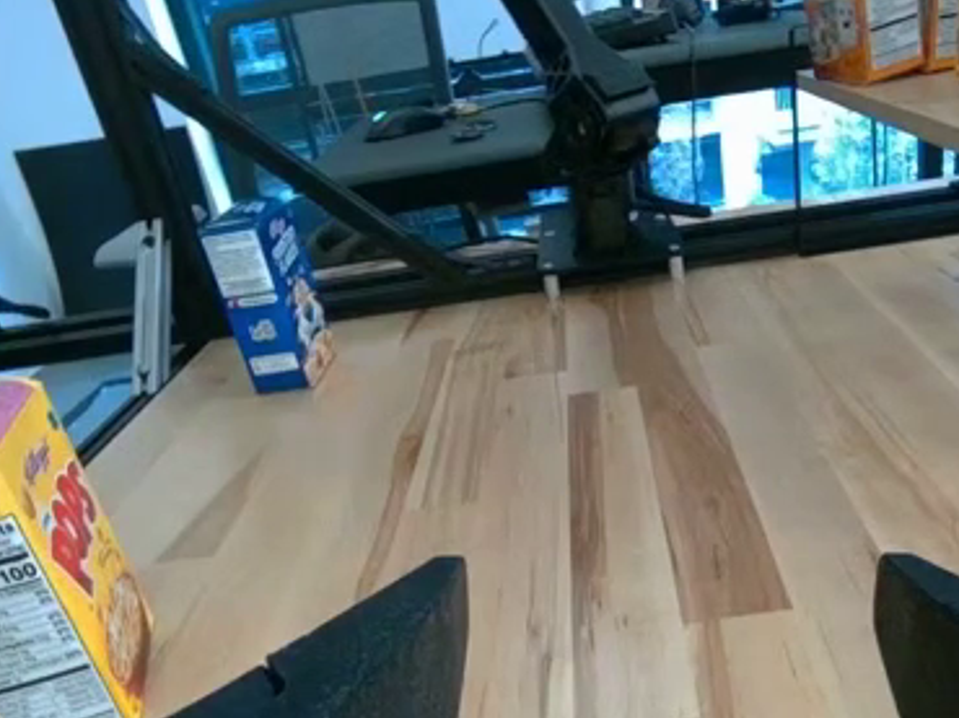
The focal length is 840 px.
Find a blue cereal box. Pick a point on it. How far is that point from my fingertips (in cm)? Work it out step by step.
Where the fingertips would meet: pixel (686, 588), depth ≈ 10.9 cm
Blue cereal box: pixel (255, 250), depth ≈ 55.4 cm
Ahead = object depth - fingertip depth = 55.4 - 10.9 = 44.5 cm
Right of the fingertips ≈ -24.2 cm
Down from the fingertips ≈ -14.7 cm
Straight-line distance = √(ahead² + right² + down²) = √(44.5² + (-24.2)² + (-14.7)²) = 52.7 cm
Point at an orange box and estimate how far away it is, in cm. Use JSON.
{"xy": [882, 32], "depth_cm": 52.4}
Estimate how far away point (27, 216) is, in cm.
336.1
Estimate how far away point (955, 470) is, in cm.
40.4
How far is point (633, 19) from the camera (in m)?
1.116
